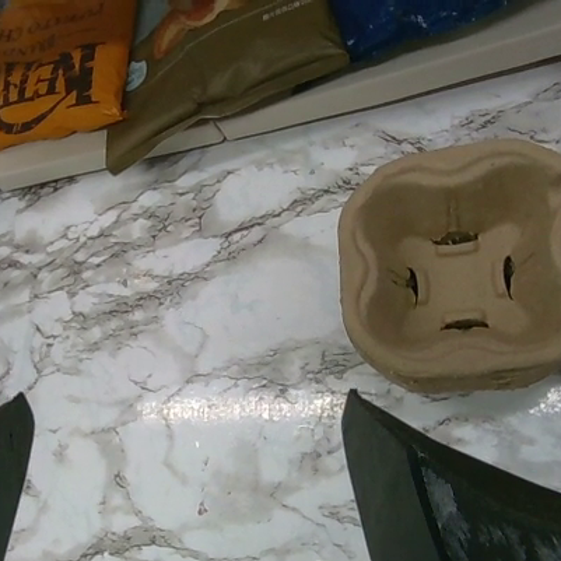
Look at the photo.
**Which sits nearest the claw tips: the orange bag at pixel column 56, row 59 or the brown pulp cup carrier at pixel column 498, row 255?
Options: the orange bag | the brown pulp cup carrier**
the brown pulp cup carrier

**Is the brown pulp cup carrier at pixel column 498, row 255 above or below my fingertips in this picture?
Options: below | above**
above

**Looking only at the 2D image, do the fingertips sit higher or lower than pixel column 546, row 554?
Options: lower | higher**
higher

